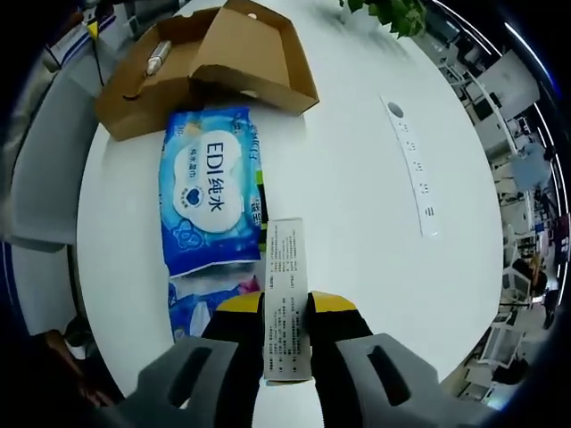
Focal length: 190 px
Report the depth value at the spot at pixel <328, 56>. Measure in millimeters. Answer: 305 mm.
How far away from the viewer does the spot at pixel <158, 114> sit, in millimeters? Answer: 176 mm.
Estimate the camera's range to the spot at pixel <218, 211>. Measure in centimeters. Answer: 17.3 cm.
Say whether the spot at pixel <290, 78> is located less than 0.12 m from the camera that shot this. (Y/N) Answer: N.
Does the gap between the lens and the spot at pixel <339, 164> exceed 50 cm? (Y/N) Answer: N.
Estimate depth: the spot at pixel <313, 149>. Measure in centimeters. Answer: 24.2 cm.
